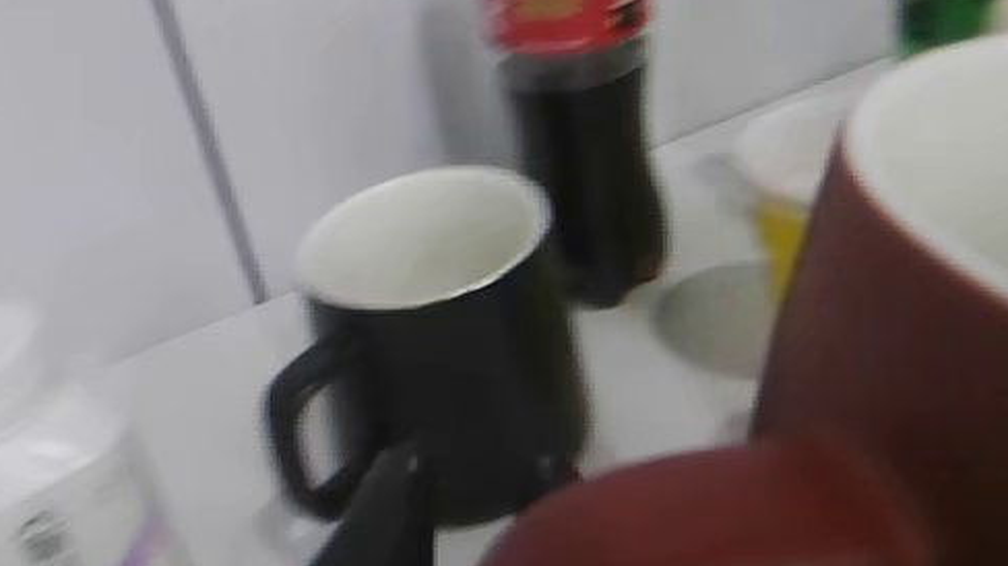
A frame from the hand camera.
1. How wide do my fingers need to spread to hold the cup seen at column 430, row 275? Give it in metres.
0.093 meters
